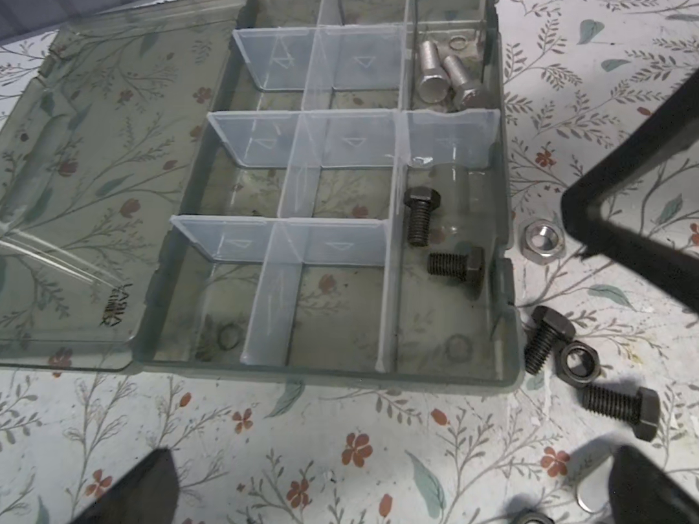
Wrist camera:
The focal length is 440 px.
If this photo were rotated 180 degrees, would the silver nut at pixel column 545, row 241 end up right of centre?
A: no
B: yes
A
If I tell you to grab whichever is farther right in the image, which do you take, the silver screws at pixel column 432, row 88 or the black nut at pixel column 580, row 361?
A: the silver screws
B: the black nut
B
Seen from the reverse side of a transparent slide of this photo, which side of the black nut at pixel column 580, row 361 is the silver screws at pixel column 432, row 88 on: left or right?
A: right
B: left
A
